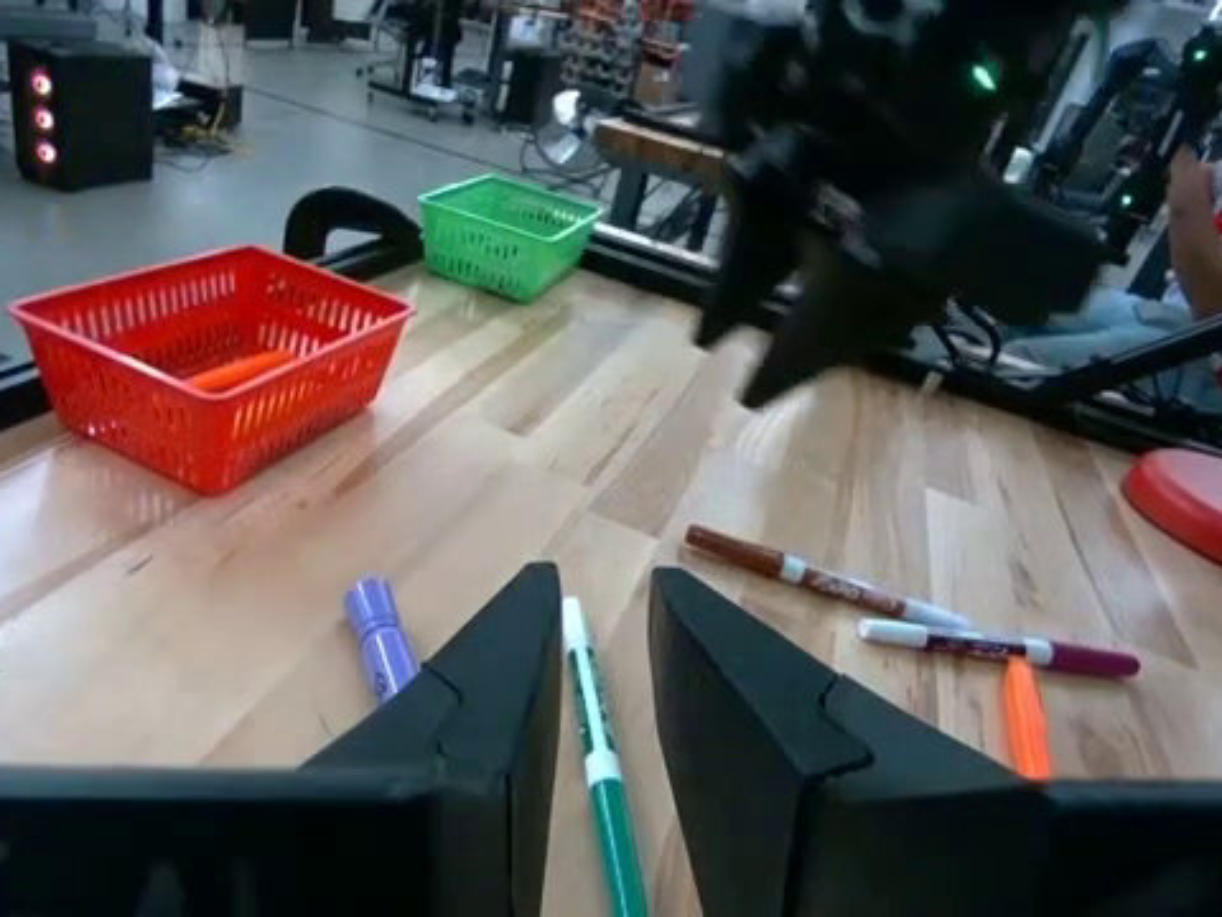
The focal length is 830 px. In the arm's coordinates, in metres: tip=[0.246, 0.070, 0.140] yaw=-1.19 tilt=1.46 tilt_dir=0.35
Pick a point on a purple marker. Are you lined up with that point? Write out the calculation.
Purple marker: pixel (372, 612)
Going straight down, the gripper lands: below the picture
Gap right in the picture ≈ -0.046 m
Gap up in the picture ≈ 0.148 m
Picture right, in the arm's axes = (cos(yaw), sin(yaw)) = (cos(-1.19), sin(-1.19)) = (0.372, -0.928)
Picture up, in the arm's axes = (-sin(yaw), cos(yaw)) = (0.928, 0.372)
Move = gap right × picture right + gap up × picture up = -0.046 × (0.372, -0.928) + 0.148 × (0.928, 0.372) = (0.120, 0.098) m
Target = tip + move = (0.246, 0.070) + (0.120, 0.098) = (0.366, 0.168) m
Distance to move = √(0.120² + 0.098²) = 0.155 m
Lined up (within 0.02 m)? 0.155 ≥ 0.02, so no
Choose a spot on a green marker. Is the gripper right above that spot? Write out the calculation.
Green marker: pixel (609, 813)
Going straight down, the gripper lands: below the picture
Gap right in the picture ≈ 0.038 m
Gap up in the picture ≈ 0.084 m
Picture right, in the arm's axes = (cos(yaw), sin(yaw)) = (cos(-1.19), sin(-1.19)) = (0.372, -0.928)
Picture up, in the arm's axes = (-sin(yaw), cos(yaw)) = (0.928, 0.372)
Move = gap right × picture right + gap up × picture up = 0.038 × (0.372, -0.928) + 0.084 × (0.928, 0.372) = (0.092, -0.004) m
Target = tip + move = (0.246, 0.070) + (0.092, -0.004) = (0.338, 0.066) m
Distance to move = √(0.092² + (-0.004)²) = 0.092 m
Lined up (within 0.02 m)? 0.092 ≥ 0.02, so no
